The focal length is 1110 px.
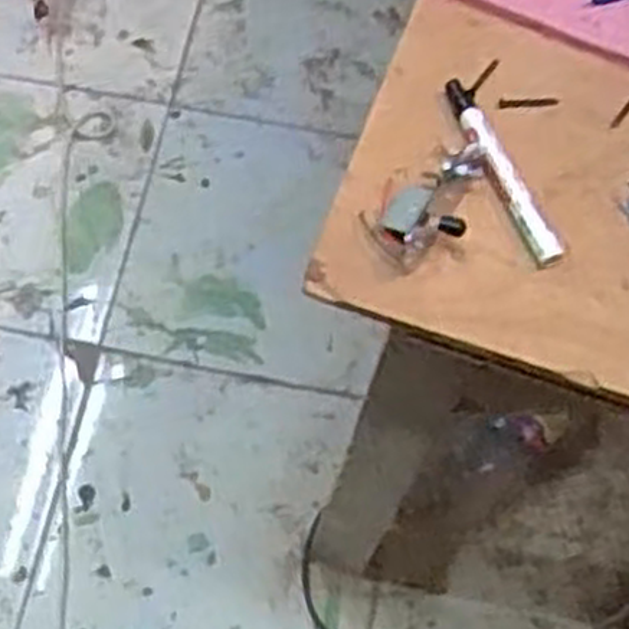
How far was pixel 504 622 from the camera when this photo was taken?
1284 millimetres

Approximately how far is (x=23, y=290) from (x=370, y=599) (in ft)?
1.96

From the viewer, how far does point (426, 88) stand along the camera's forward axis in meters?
0.74

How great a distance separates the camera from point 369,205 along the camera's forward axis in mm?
700

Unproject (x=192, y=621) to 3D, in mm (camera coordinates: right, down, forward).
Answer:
(-141, 353, 1264)

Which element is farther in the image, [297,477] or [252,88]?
[252,88]

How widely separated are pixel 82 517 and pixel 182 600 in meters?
0.16

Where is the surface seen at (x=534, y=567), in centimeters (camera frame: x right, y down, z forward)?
(25.5, 29.5, 131.6)

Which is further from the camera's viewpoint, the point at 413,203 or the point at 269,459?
the point at 269,459

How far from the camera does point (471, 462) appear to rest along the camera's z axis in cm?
135.6

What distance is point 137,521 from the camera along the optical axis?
1308 mm

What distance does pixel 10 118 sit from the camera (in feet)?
5.06

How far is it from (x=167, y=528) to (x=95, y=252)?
0.40 meters

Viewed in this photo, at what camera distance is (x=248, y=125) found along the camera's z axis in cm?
157.8

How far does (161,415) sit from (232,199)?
1.077 ft

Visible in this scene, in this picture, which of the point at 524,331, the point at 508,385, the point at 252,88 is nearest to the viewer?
the point at 524,331

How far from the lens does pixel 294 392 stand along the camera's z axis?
1.39 meters

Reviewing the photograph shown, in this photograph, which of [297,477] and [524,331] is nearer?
[524,331]

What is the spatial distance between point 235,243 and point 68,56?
0.40m

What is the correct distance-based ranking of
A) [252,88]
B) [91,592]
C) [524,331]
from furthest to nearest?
[252,88] > [91,592] > [524,331]

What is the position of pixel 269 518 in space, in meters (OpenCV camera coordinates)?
(-0.054, 0.244, 1.321)

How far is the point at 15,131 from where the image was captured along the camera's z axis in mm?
1537

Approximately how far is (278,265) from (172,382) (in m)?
0.21
